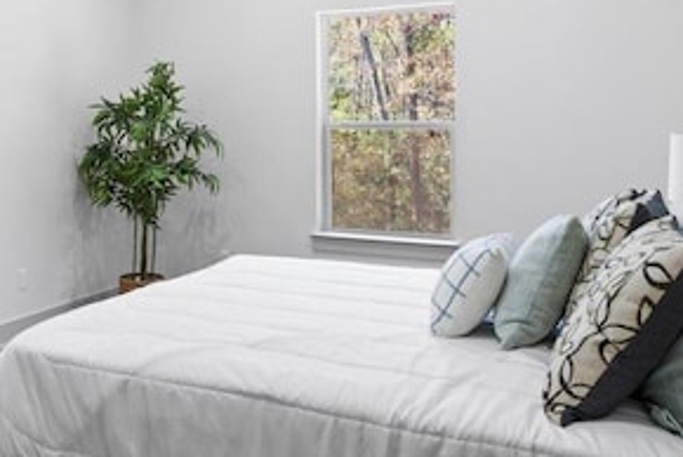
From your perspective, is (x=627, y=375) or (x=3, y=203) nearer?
(x=627, y=375)

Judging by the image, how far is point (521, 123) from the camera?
184 inches

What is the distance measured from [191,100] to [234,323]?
10.6 ft

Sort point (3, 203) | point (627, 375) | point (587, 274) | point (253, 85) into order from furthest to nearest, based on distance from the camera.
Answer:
point (253, 85)
point (3, 203)
point (587, 274)
point (627, 375)

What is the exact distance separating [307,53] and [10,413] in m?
3.41

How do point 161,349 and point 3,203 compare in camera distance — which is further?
point 3,203

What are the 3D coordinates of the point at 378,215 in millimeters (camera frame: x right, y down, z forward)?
(203, -91, 5147)

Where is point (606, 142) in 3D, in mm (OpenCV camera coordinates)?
(1349, -470, 4562)

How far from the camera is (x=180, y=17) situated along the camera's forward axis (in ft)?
17.3

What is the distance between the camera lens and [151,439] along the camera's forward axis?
1.93 meters

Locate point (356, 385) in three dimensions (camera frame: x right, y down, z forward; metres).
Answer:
(0.02, 0.34, 1.89)

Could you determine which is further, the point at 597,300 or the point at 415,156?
the point at 415,156

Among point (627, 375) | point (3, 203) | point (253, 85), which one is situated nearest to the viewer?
point (627, 375)

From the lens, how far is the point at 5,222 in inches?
170

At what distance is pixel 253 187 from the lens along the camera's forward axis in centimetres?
523

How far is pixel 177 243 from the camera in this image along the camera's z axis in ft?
17.9

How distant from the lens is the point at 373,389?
1.87 m

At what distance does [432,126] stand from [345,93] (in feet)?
1.94

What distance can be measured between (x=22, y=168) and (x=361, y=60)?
7.12 feet

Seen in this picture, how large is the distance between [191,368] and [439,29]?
3.42m

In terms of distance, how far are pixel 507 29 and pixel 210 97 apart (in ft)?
6.17

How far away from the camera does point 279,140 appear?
203 inches

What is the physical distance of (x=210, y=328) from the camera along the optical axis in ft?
7.52
